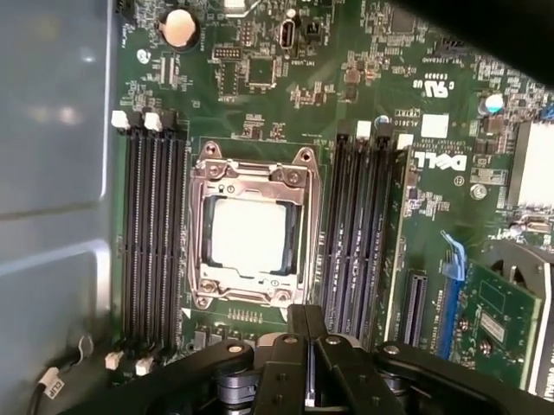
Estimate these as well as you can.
the camera and the spot at pixel (135,41) more than 15 inches apart?

no

the camera and the cpu near (252,238) more than 4 inches apart?

yes

the camera and the green motherboard near (286,86) more than 11 inches apart?

no

